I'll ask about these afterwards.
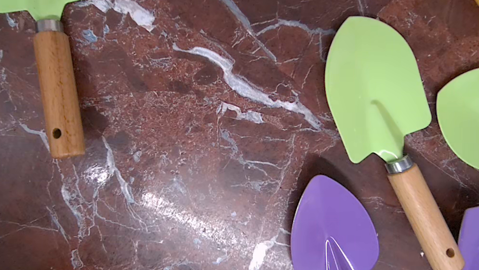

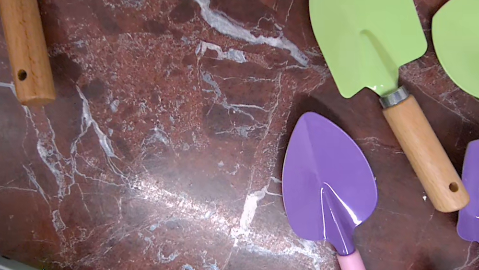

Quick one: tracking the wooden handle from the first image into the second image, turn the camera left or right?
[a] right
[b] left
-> [a]
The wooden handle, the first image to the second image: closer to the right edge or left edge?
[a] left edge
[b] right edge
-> [b]
